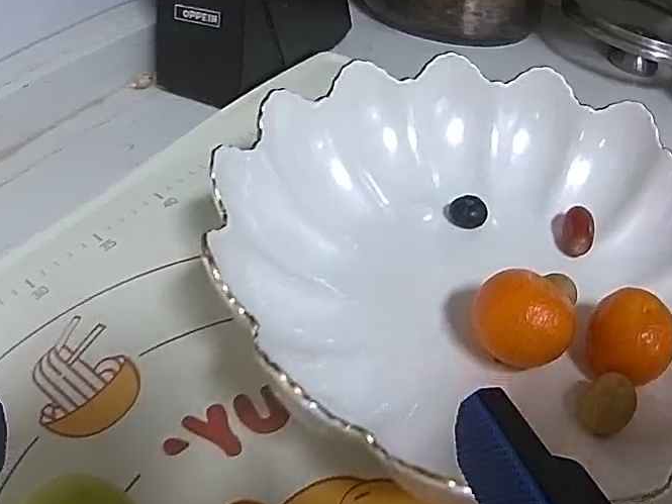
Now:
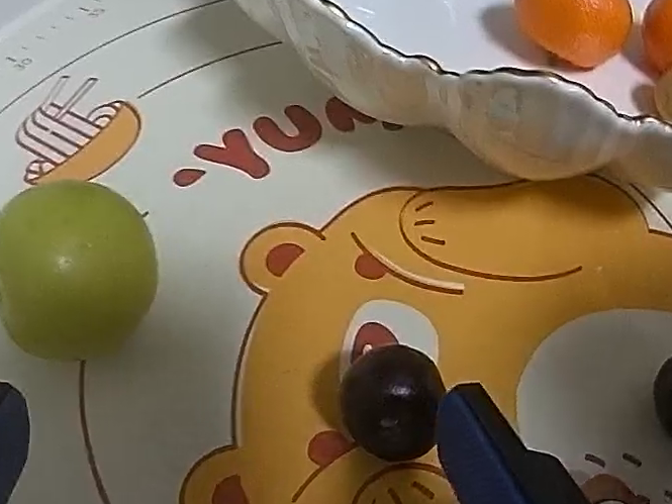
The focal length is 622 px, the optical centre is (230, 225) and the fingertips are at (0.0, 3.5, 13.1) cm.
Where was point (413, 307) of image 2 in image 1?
out of view
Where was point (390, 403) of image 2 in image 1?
out of view
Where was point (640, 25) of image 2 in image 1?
[584, 331]
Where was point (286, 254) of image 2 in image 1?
out of view
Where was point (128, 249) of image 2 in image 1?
out of view
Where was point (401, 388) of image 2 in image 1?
out of view
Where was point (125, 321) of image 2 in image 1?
out of view
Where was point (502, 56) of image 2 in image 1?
[453, 353]
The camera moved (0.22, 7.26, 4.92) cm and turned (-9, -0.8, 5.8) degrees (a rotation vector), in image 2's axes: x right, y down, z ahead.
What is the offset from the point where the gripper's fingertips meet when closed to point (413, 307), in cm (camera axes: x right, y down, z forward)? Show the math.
Same point in image 1: out of view, so can't triangulate
Depth ≈ 17.1 cm
Right of the camera ≈ 5.2 cm
Down from the camera ≈ 2.4 cm
From the fingertips = (right, down, depth) − fingertips = (5.2, 2.4, 17.1) − (0.0, 3.5, 13.1) = (5.2, -1.1, 4.0) cm
Between the fingers? no
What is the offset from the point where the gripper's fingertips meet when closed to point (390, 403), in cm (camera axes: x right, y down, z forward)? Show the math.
Same point in image 1: out of view, so can't triangulate
Depth ≈ 13.2 cm
Right of the camera ≈ 3.6 cm
Down from the camera ≈ 4.0 cm
From the fingertips = (right, down, depth) − fingertips = (3.6, 4.0, 13.2) − (0.0, 3.5, 13.1) = (3.6, 0.5, 0.1) cm
Between the fingers? maybe
